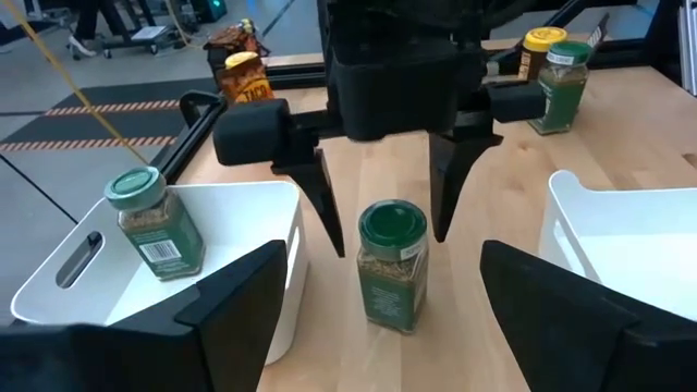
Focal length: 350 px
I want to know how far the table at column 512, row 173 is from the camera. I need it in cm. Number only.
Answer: 41.5
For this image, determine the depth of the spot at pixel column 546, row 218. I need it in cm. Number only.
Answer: 29.5
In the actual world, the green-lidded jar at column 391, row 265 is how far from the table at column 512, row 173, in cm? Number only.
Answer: 25.7
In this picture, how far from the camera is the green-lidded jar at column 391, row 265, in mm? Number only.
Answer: 231
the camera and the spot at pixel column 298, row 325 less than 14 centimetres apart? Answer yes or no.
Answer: No
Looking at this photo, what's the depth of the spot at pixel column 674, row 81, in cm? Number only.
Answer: 53.1
